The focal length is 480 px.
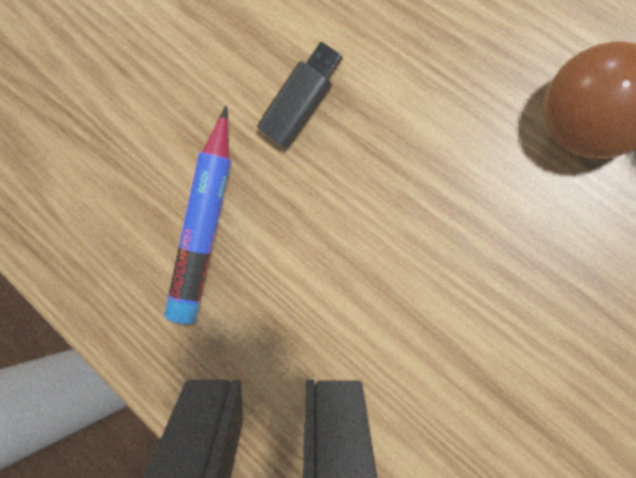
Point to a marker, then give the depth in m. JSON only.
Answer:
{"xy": [200, 225], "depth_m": 0.220}

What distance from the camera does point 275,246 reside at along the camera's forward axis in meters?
0.226

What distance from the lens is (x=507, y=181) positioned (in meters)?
0.201

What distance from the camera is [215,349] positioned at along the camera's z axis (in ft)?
0.763

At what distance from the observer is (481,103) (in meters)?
0.204

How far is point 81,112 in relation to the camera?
9.99 inches

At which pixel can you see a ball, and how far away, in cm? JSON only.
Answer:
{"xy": [610, 100], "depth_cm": 15.7}

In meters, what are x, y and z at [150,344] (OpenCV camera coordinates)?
(-0.084, 0.053, 0.241)

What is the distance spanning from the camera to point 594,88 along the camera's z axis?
0.159m

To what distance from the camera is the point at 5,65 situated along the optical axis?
26.7 cm

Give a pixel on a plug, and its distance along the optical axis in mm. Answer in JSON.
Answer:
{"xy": [300, 96], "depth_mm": 214}

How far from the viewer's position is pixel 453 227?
20.6 centimetres

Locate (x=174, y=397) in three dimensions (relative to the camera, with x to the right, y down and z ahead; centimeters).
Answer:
(-7.1, 7.9, 23.8)

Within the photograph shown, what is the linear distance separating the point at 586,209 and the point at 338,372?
123 millimetres

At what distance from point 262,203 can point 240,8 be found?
9.4cm
